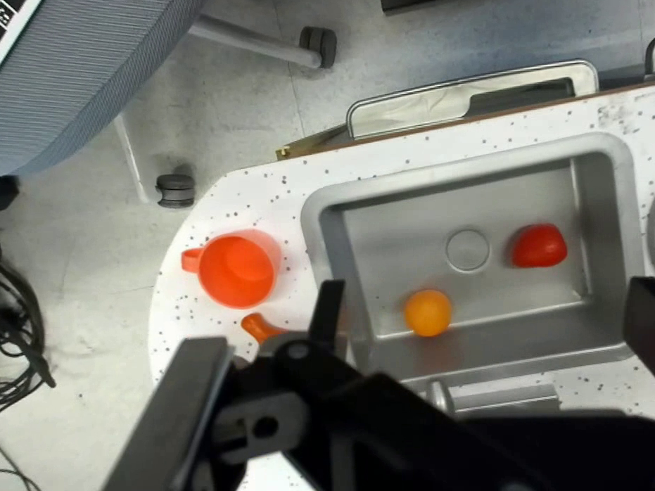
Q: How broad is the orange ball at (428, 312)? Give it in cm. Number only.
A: 4.1
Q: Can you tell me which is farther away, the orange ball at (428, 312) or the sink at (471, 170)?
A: orange ball
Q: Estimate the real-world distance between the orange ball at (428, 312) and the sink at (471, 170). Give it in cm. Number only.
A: 13.7
